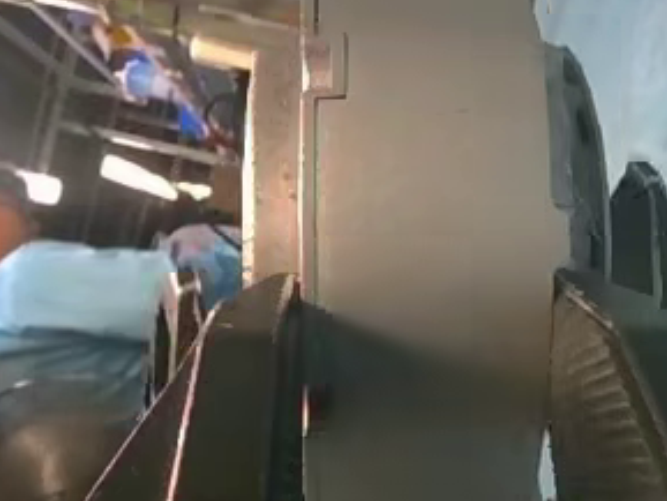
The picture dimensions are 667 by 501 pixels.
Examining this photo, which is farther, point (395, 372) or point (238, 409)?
point (395, 372)

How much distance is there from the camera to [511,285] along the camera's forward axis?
9.5 centimetres

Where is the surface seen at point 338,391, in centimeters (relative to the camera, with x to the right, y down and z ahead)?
(0.0, 1.5, 9.7)

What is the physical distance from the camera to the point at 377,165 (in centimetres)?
9.7

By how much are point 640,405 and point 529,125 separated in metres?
0.036

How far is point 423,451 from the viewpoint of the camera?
3.87 inches

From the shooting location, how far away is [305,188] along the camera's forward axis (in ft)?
0.322

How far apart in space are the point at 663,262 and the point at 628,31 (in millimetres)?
290

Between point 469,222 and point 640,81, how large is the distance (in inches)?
10.92

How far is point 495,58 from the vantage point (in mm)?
101

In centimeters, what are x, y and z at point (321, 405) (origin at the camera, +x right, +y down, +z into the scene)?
(-0.1, 1.6, 9.8)

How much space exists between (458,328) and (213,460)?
35 millimetres

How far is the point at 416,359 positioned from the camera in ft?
0.315

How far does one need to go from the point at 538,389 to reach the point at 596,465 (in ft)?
0.054

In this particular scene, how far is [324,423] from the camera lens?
9.8 cm

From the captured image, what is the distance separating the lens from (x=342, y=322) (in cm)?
9.6

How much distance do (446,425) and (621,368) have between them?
0.085ft

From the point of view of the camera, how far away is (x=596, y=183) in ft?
0.344

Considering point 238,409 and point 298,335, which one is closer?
point 238,409

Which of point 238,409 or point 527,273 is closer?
point 238,409

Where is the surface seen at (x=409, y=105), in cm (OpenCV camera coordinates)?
(0.8, -1.6, 9.9)
